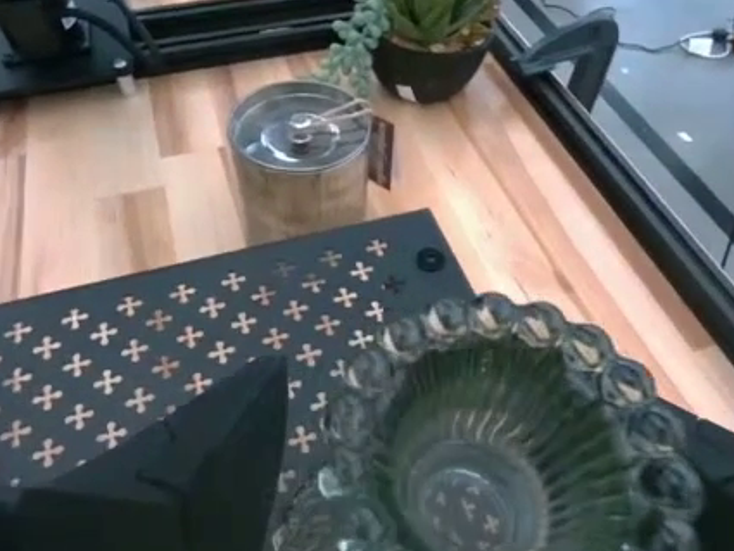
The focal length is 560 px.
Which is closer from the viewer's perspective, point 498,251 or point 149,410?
point 149,410

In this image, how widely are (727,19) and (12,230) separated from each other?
2627 millimetres

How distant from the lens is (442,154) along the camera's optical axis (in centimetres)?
42.0

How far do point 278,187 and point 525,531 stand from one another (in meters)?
0.232

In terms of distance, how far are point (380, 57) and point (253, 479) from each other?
39.1 cm

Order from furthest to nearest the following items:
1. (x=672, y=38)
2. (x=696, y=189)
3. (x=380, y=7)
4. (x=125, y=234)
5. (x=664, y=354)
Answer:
(x=672, y=38) > (x=696, y=189) > (x=380, y=7) > (x=125, y=234) > (x=664, y=354)

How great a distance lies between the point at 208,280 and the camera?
0.582 feet

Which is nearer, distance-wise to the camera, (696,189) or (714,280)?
(714,280)

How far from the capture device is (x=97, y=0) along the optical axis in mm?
447

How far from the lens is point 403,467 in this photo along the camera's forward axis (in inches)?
3.28

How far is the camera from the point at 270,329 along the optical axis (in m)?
0.169

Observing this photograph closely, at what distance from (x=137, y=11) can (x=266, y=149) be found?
0.290 metres

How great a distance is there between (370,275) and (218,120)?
0.300m

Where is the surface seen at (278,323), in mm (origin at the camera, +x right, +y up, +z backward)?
(-27, -15, -170)

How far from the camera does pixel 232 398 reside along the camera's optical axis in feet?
0.266

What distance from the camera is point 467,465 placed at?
87 millimetres

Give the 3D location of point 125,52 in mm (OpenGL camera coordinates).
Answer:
(-192, 177, -440)

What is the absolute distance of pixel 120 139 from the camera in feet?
1.365

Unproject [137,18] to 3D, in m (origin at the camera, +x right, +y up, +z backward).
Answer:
(-0.179, 0.200, -0.432)

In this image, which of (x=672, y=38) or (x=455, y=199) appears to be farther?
(x=672, y=38)

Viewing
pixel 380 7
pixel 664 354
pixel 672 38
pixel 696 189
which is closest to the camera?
pixel 664 354

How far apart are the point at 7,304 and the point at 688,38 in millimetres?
2488

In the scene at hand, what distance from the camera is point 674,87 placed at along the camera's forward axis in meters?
1.907
